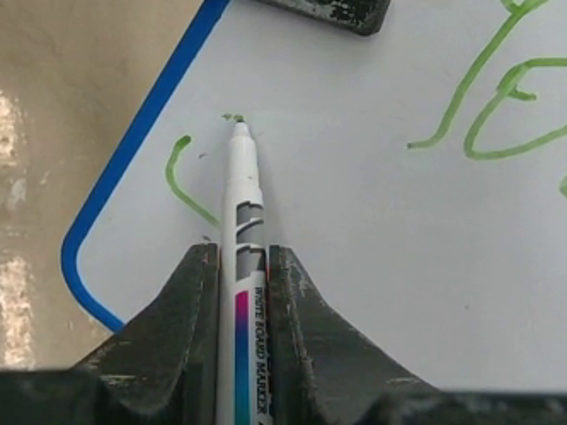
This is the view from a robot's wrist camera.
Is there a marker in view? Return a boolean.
true
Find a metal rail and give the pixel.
I can't answer that: there isn't a metal rail in the photo.
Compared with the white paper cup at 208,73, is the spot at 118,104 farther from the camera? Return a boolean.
The camera can't see the white paper cup from here.
